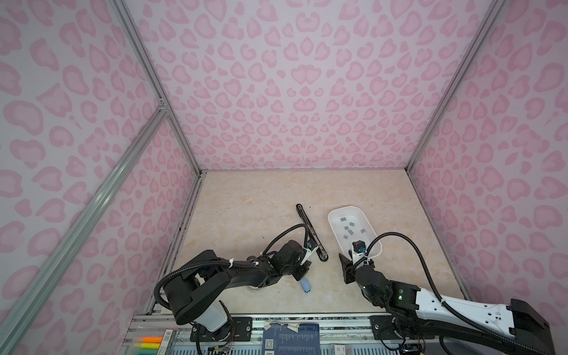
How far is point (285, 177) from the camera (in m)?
1.200
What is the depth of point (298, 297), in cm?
81.9
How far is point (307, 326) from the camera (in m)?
0.726
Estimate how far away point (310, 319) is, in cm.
77.6
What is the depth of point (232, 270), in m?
0.511
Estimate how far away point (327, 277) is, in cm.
86.1
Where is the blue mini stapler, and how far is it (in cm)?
(306, 286), 81.3 cm
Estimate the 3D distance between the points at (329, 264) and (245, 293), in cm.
34.1
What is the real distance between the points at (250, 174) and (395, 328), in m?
0.927
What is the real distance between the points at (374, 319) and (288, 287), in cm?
31.9
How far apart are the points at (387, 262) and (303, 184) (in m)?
0.536
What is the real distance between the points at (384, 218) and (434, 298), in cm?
51.2
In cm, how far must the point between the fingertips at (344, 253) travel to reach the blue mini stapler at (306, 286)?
18.5
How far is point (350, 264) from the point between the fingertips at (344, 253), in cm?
8.6
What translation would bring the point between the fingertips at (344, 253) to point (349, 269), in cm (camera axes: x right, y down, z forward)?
-0.9, 1.9, -10.7
